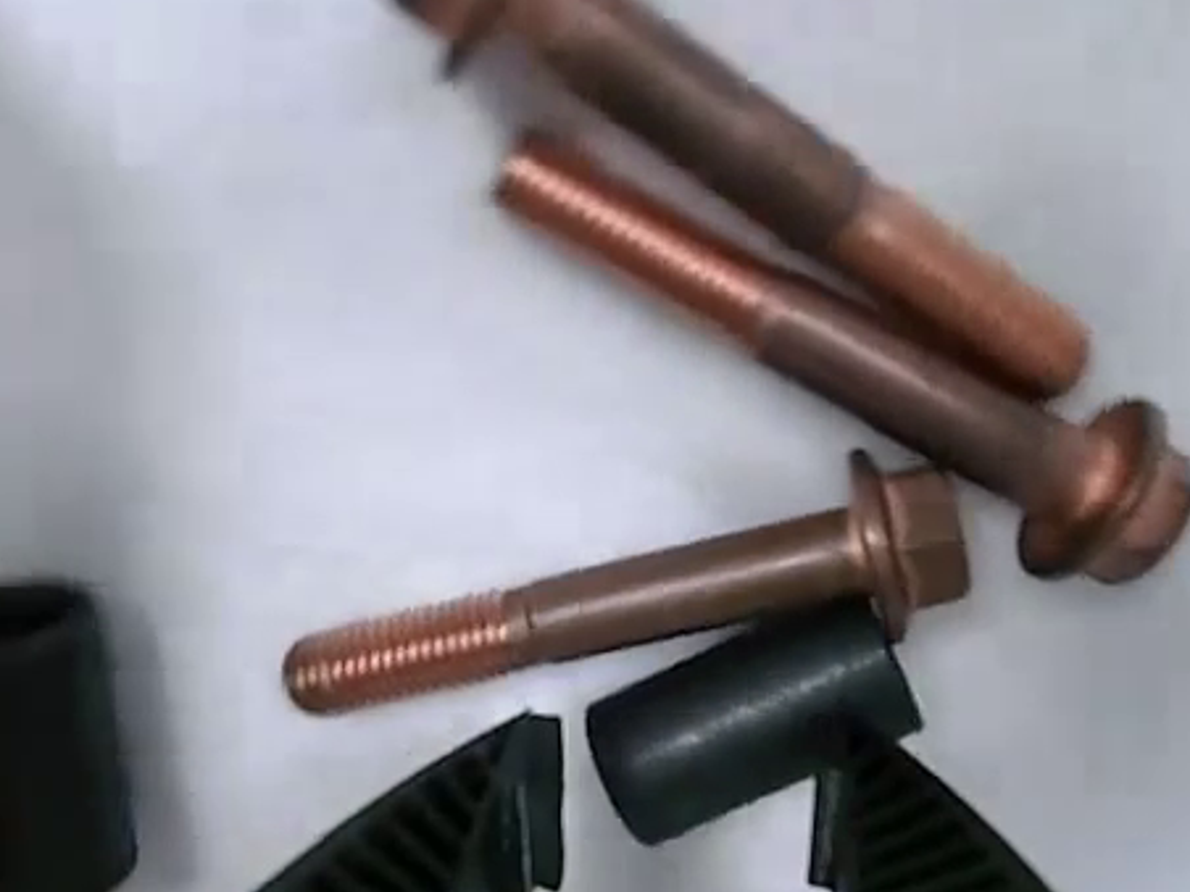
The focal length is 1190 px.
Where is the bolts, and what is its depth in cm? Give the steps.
Position in the image: (622, 603)
Opposite edges: (337, 626), (960, 520)
Span in the image = sqrt((960 - 337)^2 + (626 - 520)^2) = 632 px
Physical span: about 7.8 cm
Depth = focal length * physical span / span in the image = 1190 * 7.8 / 632 = 14.7 cm
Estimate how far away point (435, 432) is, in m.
0.142
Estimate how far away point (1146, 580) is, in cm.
14.8
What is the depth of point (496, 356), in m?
0.138
